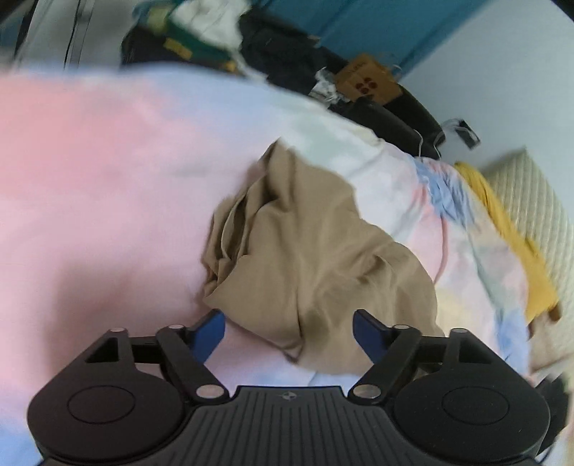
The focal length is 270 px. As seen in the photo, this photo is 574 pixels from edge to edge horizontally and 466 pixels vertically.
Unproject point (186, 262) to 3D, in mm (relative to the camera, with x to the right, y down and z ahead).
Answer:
(-61, 8, 153)

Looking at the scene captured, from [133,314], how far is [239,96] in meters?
0.27

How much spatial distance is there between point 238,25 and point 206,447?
1060mm

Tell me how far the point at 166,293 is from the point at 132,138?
0.13 meters

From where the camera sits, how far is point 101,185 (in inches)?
5.49

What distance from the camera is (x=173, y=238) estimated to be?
0.510ft

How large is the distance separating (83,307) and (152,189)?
0.302 ft

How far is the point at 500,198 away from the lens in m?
0.99

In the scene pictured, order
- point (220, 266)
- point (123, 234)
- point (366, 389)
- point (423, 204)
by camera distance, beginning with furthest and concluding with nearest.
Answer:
1. point (423, 204)
2. point (220, 266)
3. point (123, 234)
4. point (366, 389)

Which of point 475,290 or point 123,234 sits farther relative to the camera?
point 475,290

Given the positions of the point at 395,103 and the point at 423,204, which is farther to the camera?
the point at 395,103

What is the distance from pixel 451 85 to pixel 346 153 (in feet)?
5.08

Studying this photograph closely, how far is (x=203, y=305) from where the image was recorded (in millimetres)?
146

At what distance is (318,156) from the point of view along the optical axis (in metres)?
0.31

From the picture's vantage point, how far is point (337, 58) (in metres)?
1.31

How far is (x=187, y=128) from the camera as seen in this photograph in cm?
20.8

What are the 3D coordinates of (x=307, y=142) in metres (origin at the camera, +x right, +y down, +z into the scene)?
(0.023, -0.133, 0.317)

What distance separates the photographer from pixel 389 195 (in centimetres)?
39.3

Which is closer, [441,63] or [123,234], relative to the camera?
[123,234]

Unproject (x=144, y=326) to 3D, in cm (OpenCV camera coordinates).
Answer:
(-7.4, 3.9, 11.9)

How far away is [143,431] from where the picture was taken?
0.141 ft

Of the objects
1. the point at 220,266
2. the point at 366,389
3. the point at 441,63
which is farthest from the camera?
the point at 441,63

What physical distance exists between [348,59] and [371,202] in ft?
5.12
